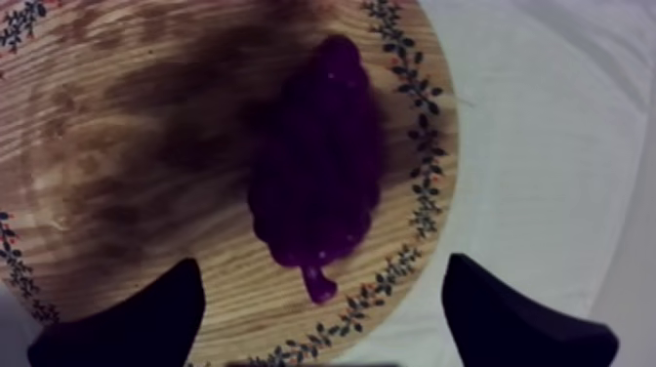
Q: width check, the grapes at pixel (317, 176) vs 1 in: is it wider
Yes or no?
A: yes
Q: what is distance between the board at pixel (128, 146) and the grapes at pixel (317, 176)
I need it in inches. Tell me briefly.
A: 4.1 in
Q: Need to know how long the grapes at pixel (317, 176) is before moving on. I need it in inches. Tell me briefly.
A: Roughly 4.2 in at its longest.
